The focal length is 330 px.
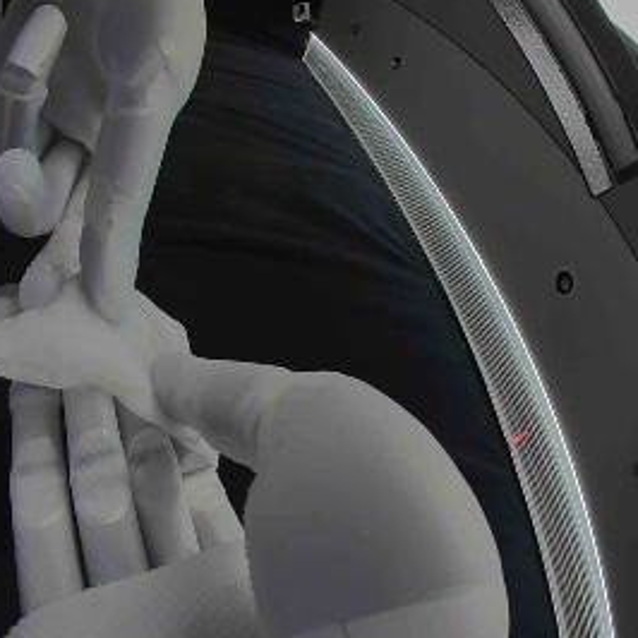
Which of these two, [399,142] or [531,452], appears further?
[399,142]

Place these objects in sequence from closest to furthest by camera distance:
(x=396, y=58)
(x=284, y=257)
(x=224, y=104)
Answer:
1. (x=284, y=257)
2. (x=224, y=104)
3. (x=396, y=58)

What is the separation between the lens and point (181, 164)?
102.4 cm

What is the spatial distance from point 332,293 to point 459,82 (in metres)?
1.508

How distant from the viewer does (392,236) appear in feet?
5.183

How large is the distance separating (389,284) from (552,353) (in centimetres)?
73.6

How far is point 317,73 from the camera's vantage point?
2.620 metres

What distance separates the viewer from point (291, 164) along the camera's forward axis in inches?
56.10

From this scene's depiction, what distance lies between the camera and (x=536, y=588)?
0.968 metres

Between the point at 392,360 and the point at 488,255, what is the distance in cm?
78.4

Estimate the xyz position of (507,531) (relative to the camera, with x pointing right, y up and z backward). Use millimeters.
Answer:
(746, -600, -1019)

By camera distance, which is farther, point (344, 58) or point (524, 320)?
point (344, 58)

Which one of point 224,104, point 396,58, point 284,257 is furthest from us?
point 396,58

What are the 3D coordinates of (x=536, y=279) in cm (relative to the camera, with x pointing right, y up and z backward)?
(95.8, 17.3, -128.7)

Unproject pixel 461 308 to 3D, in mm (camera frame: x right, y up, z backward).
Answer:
(686, 58, -1505)

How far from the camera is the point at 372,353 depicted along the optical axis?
104.6 cm

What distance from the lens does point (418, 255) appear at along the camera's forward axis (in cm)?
165.3

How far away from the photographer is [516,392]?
1.267m

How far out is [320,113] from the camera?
2.063m

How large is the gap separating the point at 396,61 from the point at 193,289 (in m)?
2.166

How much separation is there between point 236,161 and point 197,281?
576 millimetres

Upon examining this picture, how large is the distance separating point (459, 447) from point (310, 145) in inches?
53.11

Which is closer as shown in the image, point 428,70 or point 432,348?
point 432,348
